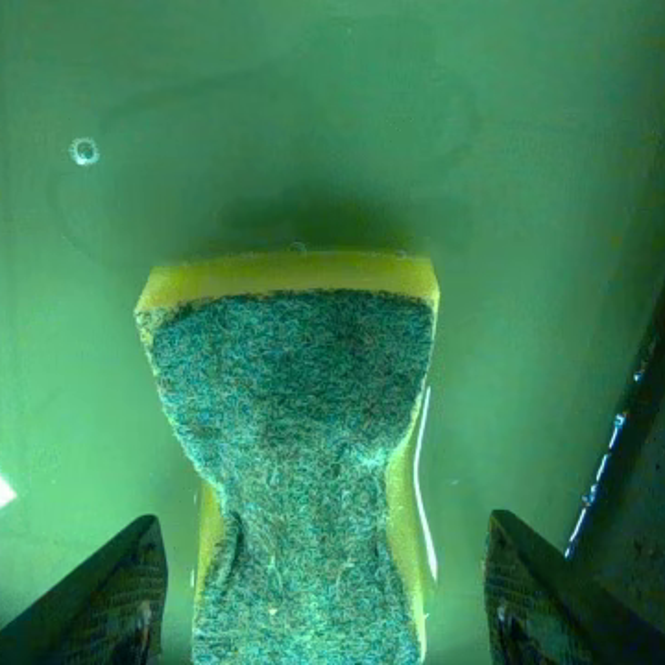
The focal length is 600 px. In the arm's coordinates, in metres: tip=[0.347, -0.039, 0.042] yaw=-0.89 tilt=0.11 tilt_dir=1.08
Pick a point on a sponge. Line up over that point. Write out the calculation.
Sponge: at (287, 335)
Spot straight below the gripper: (328, 479)
Error right in the picture ≈ -0.007 m
Error up in the picture ≈ 0.028 m
Picture right, in the arm's axes = (cos(yaw), sin(yaw)) = (cos(-0.89), sin(-0.89)) = (0.629, -0.777)
Picture up, in the arm's axes = (-sin(yaw), cos(yaw)) = (0.777, 0.629)
Move = error right × picture right + error up × picture up = -0.007 × (0.629, -0.777) + 0.028 × (0.777, 0.629) = (0.017, 0.023) m
Goal = tip + move = (0.347, -0.039) + (0.017, 0.023) = (0.364, -0.016) m
Length of the move = √(0.017² + 0.023²) = 0.029 m
Lined up before moving (within 0.02 m)? 0.029 ≥ 0.02, so no
